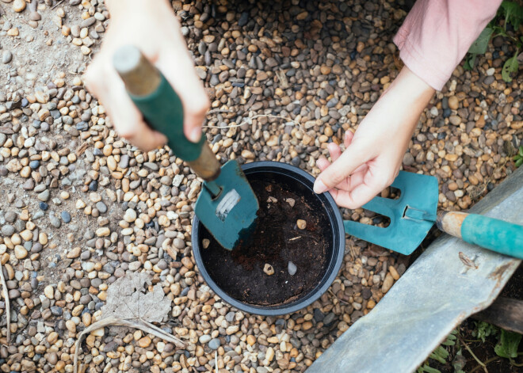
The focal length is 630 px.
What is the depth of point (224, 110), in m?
0.883
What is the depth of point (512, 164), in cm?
92.8
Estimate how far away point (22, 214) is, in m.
0.854
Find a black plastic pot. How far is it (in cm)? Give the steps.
Pixel: (321, 207)
Edges: (253, 312), (310, 176)
Apparent size = √((310 - 253)² + (312 - 176)²) = 147 px
True size ≈ 18.5 cm
Depth = focal length × true size / apparent size = 630 × 18.5 / 147 = 79.3 cm
